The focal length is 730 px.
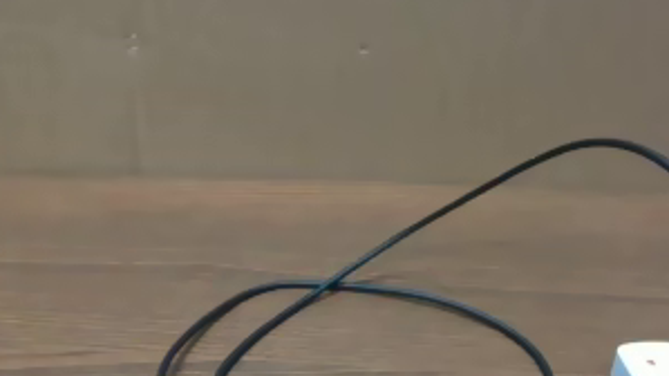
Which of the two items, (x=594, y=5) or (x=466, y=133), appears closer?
(x=594, y=5)

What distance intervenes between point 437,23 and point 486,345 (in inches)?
10.70

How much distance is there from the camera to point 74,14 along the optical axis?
588 mm

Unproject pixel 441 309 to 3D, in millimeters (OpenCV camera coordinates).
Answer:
(65, 76, 466)

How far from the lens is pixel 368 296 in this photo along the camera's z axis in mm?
475

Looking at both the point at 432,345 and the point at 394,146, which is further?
the point at 394,146

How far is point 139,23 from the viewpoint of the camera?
1.938 feet

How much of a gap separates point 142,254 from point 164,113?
157mm

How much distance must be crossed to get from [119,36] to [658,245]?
1.462ft

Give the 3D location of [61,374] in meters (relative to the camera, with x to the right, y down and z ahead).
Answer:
(-0.152, 0.104, 0.388)

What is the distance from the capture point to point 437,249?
0.536m

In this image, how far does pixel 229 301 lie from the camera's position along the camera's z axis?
45.8 centimetres

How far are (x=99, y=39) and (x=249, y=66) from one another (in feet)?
0.423

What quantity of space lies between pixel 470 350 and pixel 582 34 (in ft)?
0.957

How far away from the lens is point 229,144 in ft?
2.073

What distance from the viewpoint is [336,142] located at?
0.631 metres

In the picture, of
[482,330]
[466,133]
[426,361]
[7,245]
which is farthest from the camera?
[466,133]

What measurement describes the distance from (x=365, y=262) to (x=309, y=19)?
209mm

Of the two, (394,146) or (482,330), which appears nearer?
(482,330)

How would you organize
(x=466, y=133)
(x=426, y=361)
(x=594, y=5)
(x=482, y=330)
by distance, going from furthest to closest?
(x=466, y=133) → (x=594, y=5) → (x=482, y=330) → (x=426, y=361)

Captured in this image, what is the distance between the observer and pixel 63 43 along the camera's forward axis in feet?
1.958

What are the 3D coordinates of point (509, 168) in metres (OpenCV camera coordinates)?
(0.145, -0.016, 0.639)

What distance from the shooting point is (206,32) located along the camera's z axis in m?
0.595
